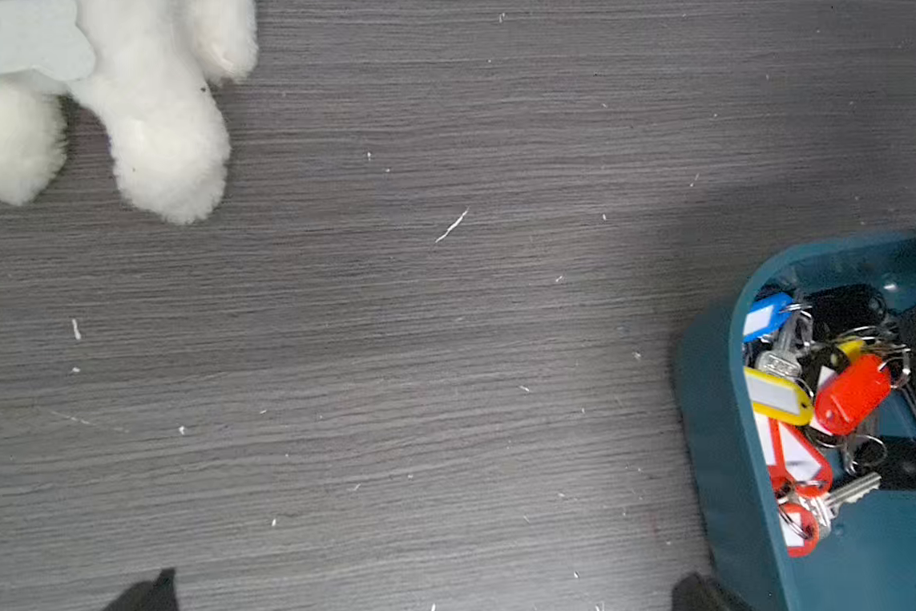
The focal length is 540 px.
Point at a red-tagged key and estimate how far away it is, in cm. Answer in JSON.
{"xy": [852, 395], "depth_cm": 26.4}
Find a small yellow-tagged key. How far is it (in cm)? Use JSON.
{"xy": [782, 402], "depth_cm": 26.5}
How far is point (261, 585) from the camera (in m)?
0.237
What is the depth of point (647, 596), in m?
0.251
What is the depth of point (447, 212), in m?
0.283
